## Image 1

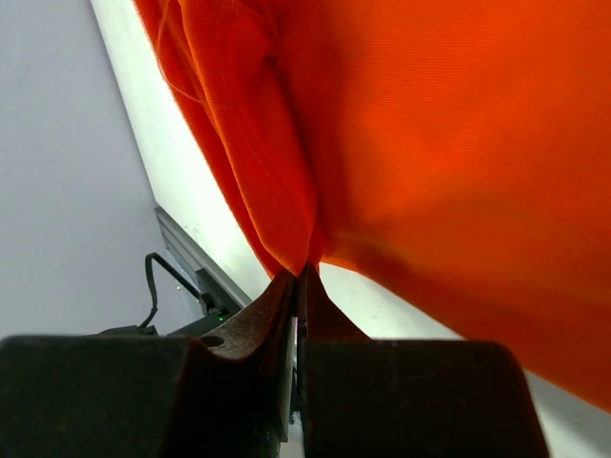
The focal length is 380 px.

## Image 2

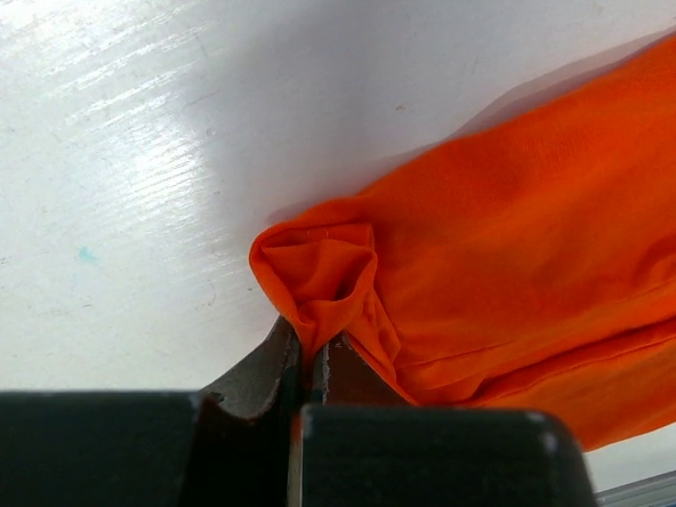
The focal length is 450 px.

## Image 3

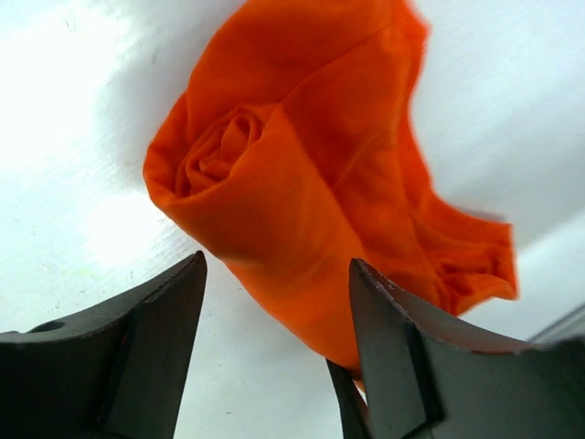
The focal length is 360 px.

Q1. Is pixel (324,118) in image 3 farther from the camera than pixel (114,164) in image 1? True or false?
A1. false

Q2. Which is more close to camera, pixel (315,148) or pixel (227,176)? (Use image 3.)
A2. pixel (227,176)

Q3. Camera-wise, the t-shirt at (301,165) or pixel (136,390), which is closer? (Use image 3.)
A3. pixel (136,390)

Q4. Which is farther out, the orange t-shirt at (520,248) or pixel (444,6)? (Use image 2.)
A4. the orange t-shirt at (520,248)

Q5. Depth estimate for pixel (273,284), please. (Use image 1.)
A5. 11.8 centimetres

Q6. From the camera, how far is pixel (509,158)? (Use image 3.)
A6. 23.3 centimetres

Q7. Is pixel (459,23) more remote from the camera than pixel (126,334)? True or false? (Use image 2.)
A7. false

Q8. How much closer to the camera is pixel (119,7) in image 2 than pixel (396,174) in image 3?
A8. 10.1 centimetres

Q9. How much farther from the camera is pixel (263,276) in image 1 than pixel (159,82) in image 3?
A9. 12.6 centimetres

